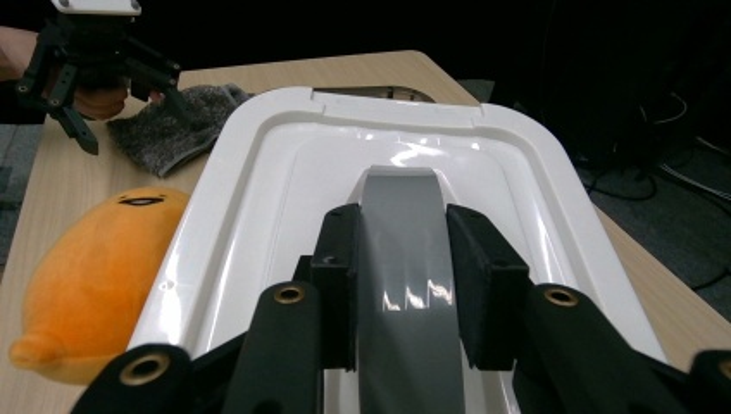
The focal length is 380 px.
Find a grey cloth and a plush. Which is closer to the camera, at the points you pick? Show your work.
Grey cloth: at (161, 142), depth ≈ 43.6 cm
Plush: at (92, 278), depth ≈ 21.5 cm
Comparison: 21.5 < 43.6
Answer: plush
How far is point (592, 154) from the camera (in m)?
1.594
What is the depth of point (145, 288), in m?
0.217
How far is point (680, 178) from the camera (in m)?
1.635
